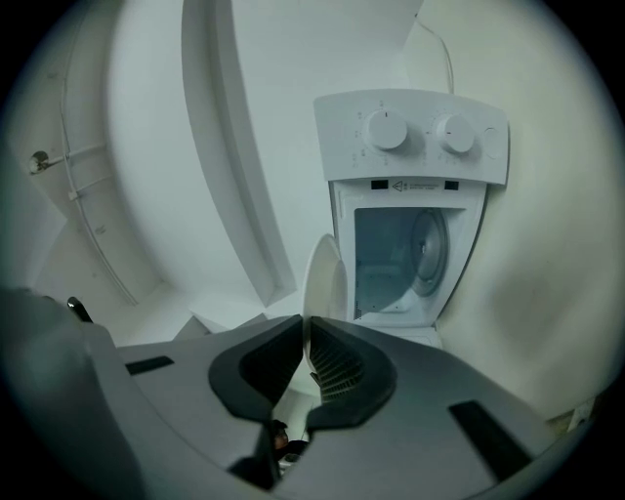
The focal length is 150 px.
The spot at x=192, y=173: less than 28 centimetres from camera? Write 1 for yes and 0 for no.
0

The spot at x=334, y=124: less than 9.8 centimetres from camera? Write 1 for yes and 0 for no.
0

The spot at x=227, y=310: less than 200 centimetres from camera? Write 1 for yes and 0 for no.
1

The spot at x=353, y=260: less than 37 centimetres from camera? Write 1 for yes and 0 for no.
1

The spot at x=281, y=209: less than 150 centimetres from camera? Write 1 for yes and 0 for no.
1

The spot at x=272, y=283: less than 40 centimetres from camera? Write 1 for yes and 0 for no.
0

